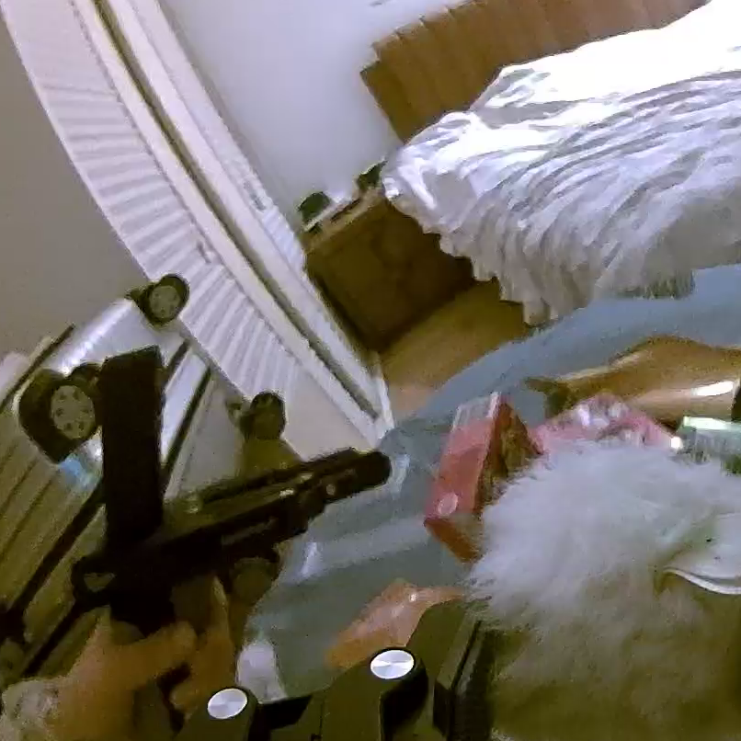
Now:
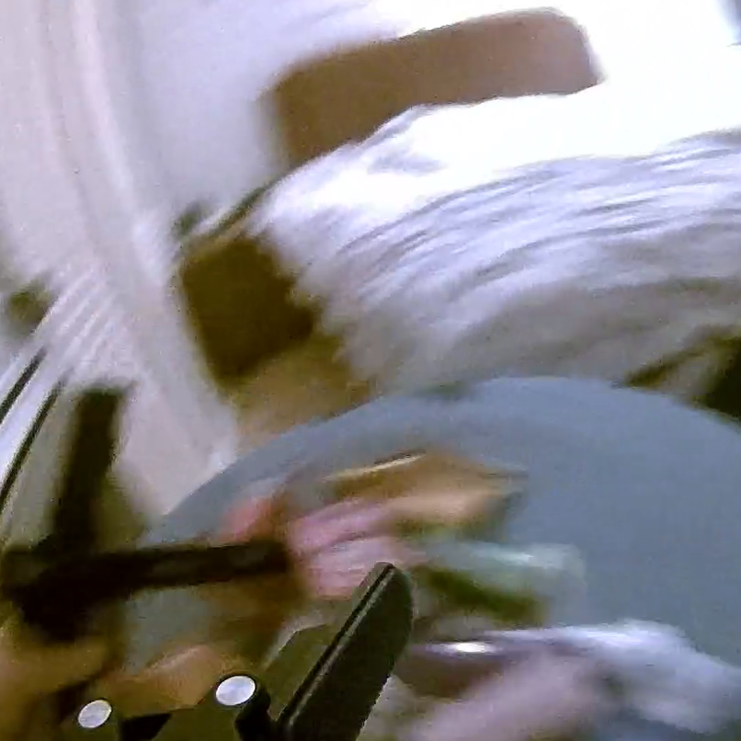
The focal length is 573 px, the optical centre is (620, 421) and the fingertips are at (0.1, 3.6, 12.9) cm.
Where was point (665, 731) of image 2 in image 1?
out of view
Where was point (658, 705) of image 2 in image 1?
out of view
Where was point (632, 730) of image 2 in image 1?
out of view
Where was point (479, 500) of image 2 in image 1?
[727, 384]
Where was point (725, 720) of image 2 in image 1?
out of view
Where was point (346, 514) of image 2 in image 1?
[583, 417]
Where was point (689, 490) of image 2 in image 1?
out of view
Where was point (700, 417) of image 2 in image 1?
out of view
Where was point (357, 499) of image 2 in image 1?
[592, 402]
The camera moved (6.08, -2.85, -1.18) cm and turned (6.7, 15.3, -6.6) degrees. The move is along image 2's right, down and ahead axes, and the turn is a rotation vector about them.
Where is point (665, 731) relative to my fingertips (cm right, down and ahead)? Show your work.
Match in image 1: out of view, so can't triangulate
Estimated depth: about 19.7 cm
Right of the camera: about 1.7 cm
Down from the camera: about 12.0 cm
Offset = (right, down, depth) - fingertips = (1.7, 12.0, 19.7) - (0.1, 3.6, 12.9) = (1.6, 8.4, 6.8) cm
Would closing now pinch that exact spot? no
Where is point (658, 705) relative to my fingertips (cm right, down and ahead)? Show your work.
Match in image 1: out of view, so can't triangulate
Estimated depth: about 20.6 cm
Right of the camera: about 1.5 cm
Down from the camera: about 11.2 cm
Offset = (right, down, depth) - fingertips = (1.5, 11.2, 20.6) - (0.1, 3.6, 12.9) = (1.4, 7.6, 7.7) cm
Would closing now pinch that exact spot? no
